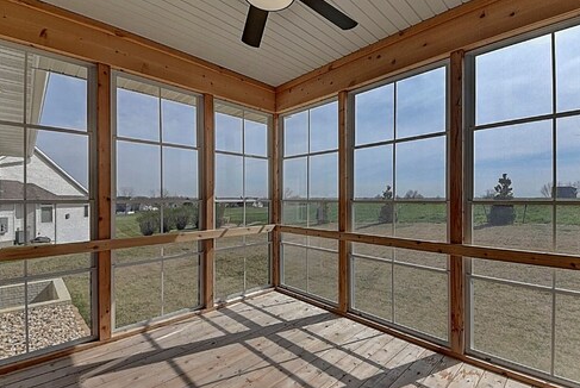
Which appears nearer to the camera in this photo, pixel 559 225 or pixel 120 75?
pixel 559 225

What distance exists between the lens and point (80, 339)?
274 cm

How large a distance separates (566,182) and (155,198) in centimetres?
350

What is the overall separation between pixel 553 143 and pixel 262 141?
10.4ft

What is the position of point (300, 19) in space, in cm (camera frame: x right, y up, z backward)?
(10, 150, -260)

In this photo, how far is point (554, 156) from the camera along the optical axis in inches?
80.9

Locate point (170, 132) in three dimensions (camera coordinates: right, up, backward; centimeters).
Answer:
(-128, 66, -332)

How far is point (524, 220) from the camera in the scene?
85.6 inches

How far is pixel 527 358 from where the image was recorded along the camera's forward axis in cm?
215

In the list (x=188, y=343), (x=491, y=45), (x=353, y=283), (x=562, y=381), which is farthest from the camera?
(x=353, y=283)

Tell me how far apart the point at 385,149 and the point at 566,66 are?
58.3 inches

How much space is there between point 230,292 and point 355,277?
62.4 inches

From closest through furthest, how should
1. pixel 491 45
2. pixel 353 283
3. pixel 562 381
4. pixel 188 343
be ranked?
pixel 562 381
pixel 491 45
pixel 188 343
pixel 353 283

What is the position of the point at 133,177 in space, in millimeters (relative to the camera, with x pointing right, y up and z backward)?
(-1540, 159, -3065)

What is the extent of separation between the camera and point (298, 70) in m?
3.68

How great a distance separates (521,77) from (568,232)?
3.87ft

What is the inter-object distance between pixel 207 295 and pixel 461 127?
312cm

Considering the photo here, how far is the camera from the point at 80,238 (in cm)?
273

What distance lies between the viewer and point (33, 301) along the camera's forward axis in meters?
2.55

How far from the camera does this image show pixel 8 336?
2478 mm

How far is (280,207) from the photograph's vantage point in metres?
4.29

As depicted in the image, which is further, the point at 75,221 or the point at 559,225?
the point at 75,221

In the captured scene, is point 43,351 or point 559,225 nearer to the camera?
point 559,225
